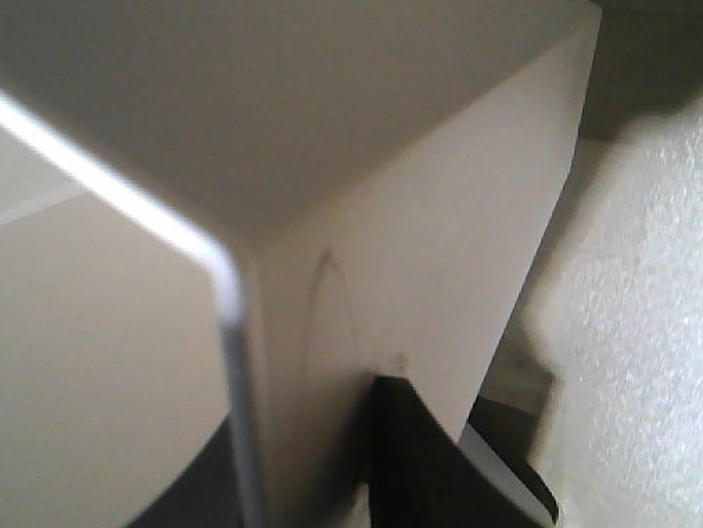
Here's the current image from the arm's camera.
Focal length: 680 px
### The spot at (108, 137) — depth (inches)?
3.2

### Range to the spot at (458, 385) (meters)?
0.216

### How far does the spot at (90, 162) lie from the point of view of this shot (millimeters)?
74

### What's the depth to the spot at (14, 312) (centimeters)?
34.4

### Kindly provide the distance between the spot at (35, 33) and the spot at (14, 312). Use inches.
11.2

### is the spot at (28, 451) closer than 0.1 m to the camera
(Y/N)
N.

